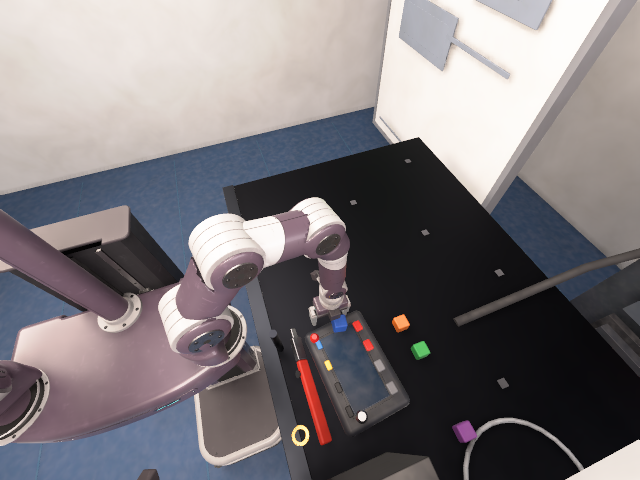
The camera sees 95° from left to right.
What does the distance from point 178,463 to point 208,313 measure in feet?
4.909

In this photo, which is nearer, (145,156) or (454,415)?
(454,415)

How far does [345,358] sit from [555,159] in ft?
7.676

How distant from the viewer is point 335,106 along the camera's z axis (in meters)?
3.039

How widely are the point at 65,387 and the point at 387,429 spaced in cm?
74.6

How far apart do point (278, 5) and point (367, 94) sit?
3.931ft

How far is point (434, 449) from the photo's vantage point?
2.520 feet

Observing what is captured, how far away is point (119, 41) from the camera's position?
6.749 ft

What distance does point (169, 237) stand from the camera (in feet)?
7.408

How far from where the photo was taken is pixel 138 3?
1942 mm

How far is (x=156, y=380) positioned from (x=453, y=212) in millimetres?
1159

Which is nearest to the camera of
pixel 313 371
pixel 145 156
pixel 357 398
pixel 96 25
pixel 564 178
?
pixel 357 398

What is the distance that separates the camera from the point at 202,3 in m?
2.053

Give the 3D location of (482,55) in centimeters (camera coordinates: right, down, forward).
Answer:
(67.6, -76.8, 122.1)

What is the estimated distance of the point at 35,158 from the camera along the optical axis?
244.8cm

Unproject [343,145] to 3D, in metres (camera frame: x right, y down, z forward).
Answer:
(0.227, -0.913, 2.836)

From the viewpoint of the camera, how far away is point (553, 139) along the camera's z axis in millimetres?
2156

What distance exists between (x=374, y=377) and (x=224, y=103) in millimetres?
2621

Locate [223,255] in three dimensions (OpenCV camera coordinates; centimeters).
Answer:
(-12.9, 2.1, 39.2)

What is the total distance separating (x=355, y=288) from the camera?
3.409 ft

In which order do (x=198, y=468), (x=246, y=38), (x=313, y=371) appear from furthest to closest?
(x=246, y=38)
(x=198, y=468)
(x=313, y=371)

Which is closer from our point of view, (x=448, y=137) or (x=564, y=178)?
(x=448, y=137)

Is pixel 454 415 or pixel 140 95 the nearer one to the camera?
pixel 454 415
